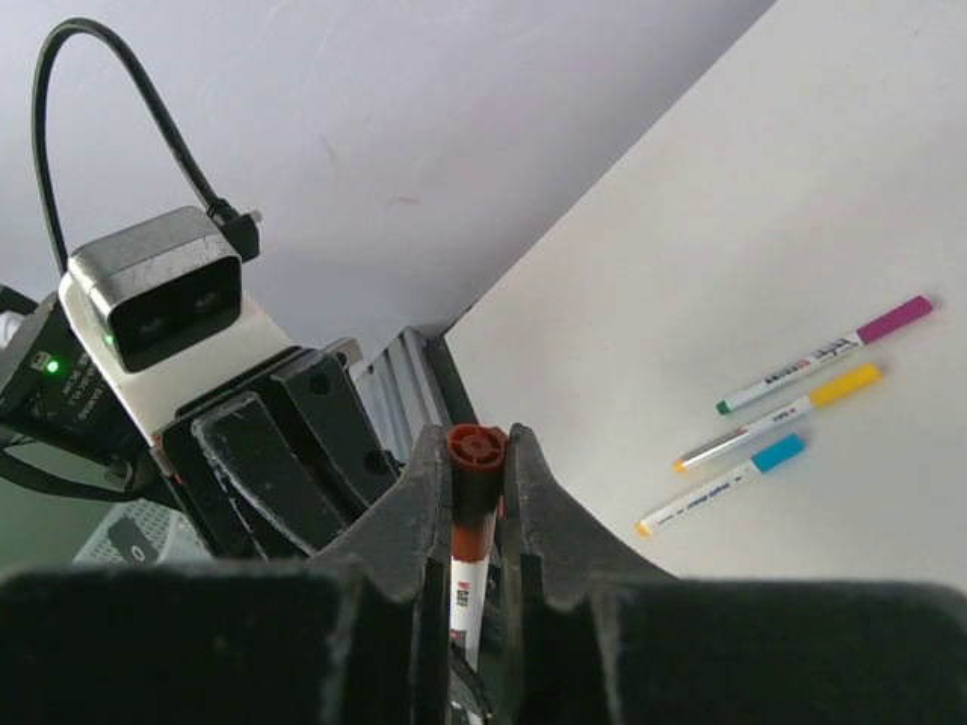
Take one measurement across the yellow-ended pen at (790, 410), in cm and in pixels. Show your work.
Physical size ~ 14.1 cm
Endpoints: (674, 466), (877, 369)
Apparent size = sqrt((877 - 674)**2 + (466 - 369)**2) = 225 px
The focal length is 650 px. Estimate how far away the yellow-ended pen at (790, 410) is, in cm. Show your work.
Distance = focal length * physical size / apparent size = 650 * 14.1 / 225 = 40.7 cm
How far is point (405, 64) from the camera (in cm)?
64.0
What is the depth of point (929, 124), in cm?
45.1
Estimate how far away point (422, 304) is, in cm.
81.5
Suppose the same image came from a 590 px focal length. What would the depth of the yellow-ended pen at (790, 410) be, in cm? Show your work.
Distance = focal length * physical size / apparent size = 590 * 14.1 / 225 = 37.0 cm
